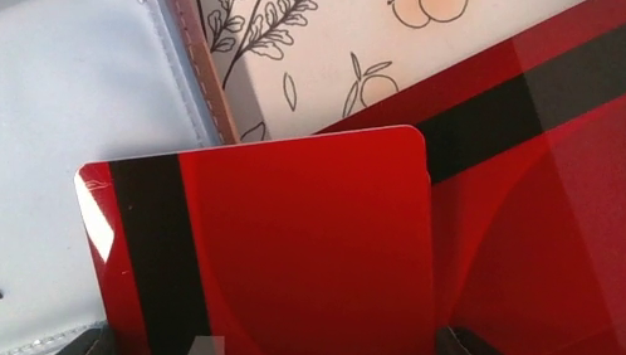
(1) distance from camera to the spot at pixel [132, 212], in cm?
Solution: Approx. 8.2 cm
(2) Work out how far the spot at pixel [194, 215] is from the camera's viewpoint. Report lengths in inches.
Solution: Approx. 3.3 in
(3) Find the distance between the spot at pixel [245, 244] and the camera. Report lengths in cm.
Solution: Approx. 8.4 cm
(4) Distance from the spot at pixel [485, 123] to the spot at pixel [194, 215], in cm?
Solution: Approx. 5.3 cm
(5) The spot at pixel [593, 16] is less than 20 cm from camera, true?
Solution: Yes
